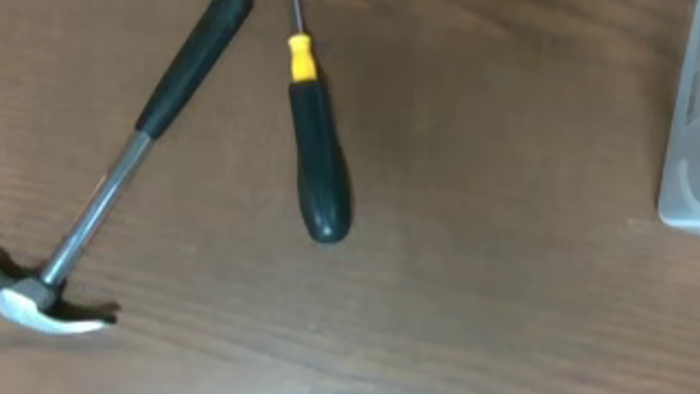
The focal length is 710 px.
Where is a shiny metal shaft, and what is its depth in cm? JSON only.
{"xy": [57, 268], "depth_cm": 32.5}
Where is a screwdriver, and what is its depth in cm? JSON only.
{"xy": [324, 184], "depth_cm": 33.1}
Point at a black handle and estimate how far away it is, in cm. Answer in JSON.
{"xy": [224, 18], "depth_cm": 33.9}
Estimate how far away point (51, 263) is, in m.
0.326
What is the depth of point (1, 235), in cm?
32.7
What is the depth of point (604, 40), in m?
0.364
